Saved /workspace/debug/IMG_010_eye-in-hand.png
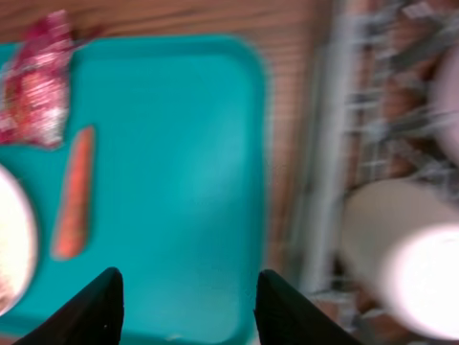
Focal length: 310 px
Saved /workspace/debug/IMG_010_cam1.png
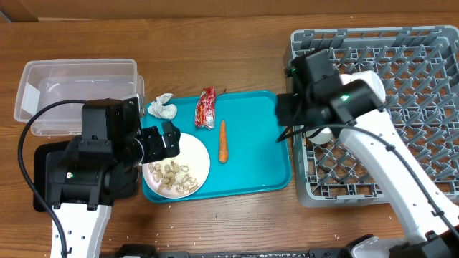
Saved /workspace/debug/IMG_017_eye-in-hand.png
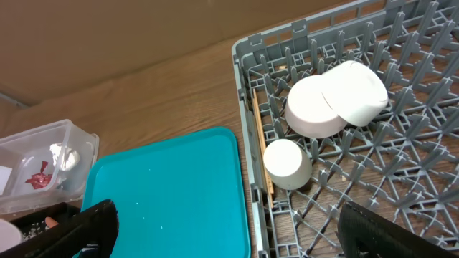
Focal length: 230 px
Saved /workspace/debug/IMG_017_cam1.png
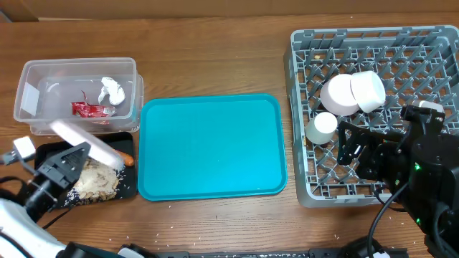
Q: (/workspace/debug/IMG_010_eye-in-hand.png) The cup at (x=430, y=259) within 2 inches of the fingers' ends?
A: No
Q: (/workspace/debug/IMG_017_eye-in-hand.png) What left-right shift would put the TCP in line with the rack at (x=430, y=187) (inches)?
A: Right 12.2 inches
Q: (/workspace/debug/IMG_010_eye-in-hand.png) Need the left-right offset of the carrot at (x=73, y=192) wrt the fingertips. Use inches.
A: Left 4.4 inches
